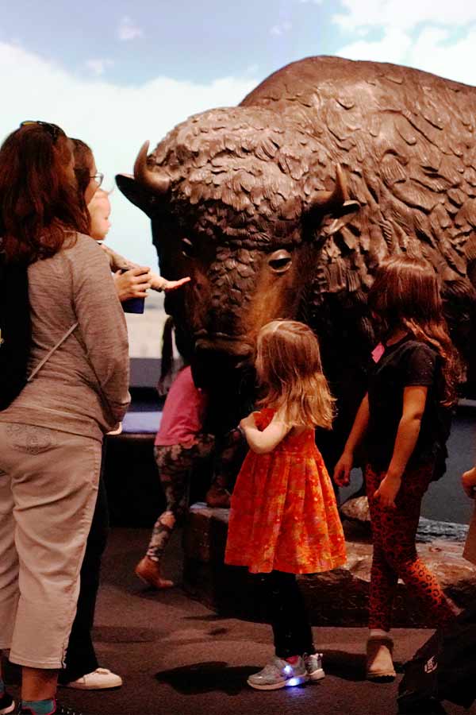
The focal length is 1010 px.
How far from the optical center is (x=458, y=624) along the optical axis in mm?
2547

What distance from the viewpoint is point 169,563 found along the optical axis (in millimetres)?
4969

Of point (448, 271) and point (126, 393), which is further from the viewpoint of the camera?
point (448, 271)

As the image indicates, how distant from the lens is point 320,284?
14.2 feet

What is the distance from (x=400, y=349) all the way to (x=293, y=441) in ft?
1.45

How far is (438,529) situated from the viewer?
15.4 ft

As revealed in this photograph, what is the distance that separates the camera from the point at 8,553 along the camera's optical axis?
9.15 feet

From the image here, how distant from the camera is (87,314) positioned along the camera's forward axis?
2.63 metres

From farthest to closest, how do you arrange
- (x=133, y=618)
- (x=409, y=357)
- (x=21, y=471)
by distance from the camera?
(x=133, y=618) → (x=409, y=357) → (x=21, y=471)

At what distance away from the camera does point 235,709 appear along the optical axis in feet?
9.87

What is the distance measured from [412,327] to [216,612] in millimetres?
1585

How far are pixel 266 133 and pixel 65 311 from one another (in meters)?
1.87

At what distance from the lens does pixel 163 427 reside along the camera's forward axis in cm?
458

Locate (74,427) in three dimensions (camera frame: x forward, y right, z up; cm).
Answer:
(266, -43, -18)

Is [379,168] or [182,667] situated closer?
[182,667]

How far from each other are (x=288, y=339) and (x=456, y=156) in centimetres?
176

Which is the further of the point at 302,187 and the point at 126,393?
the point at 302,187

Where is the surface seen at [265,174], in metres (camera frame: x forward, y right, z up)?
(4.12, 0.11, 0.74)

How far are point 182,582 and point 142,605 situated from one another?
36 cm

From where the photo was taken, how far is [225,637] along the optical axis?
376cm

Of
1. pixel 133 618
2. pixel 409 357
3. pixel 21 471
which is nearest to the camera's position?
pixel 21 471

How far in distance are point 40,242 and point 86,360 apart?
1.08ft

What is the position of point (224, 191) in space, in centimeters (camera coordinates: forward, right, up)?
(404, -6, 66)
